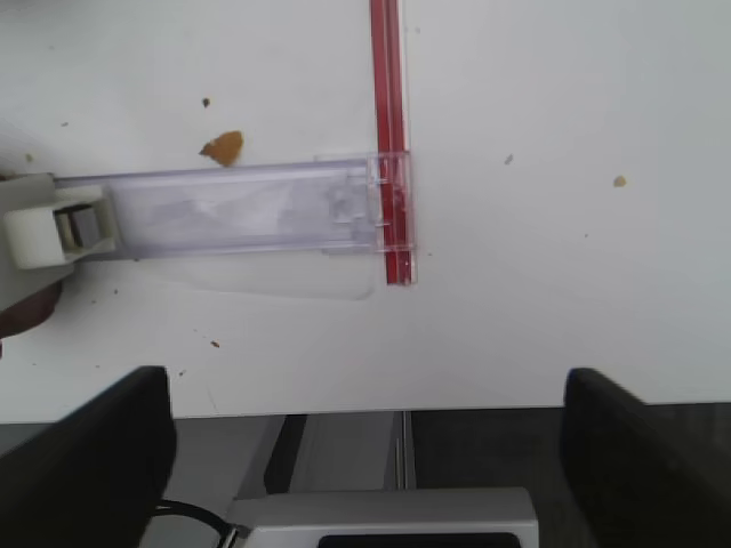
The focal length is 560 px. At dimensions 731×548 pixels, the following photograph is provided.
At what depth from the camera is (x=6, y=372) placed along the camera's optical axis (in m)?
0.245

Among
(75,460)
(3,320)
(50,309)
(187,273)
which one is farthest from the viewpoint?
(187,273)

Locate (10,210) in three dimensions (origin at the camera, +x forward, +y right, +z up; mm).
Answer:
(184, -117, 15)

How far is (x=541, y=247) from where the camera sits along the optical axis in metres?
0.220

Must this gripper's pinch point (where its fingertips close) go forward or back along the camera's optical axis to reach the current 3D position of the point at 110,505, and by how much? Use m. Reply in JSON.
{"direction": "back", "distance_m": 0.025}

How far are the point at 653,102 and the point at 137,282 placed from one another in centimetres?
21.3

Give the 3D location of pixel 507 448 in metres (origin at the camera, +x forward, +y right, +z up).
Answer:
(1.033, 0.256, -0.353)

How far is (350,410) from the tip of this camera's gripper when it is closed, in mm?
127

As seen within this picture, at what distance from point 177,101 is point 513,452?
38.74 inches

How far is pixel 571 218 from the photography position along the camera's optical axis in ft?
0.712

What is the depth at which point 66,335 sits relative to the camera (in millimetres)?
239

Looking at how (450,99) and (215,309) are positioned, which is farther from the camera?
(215,309)

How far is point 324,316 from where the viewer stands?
23.2 centimetres

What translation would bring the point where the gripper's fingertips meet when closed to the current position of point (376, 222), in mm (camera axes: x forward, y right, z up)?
(101, 3, 47)

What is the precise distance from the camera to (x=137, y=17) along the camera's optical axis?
0.208 m

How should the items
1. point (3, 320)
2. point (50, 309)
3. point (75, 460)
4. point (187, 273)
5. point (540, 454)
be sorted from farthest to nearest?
point (540, 454), point (187, 273), point (50, 309), point (3, 320), point (75, 460)

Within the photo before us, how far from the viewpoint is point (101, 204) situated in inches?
8.43

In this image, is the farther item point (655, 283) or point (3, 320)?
point (655, 283)

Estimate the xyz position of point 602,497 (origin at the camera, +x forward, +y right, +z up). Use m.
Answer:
(0.102, 0.042, -0.043)

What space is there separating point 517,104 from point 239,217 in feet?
0.380

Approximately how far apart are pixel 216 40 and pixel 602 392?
0.588 feet

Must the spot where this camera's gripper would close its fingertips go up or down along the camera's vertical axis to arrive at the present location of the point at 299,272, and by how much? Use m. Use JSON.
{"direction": "up", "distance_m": 0.027}

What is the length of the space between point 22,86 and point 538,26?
0.641 feet

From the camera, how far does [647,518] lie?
0.287ft

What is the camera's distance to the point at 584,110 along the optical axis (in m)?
0.208

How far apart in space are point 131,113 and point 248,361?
110mm

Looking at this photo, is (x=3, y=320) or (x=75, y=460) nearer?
(x=75, y=460)
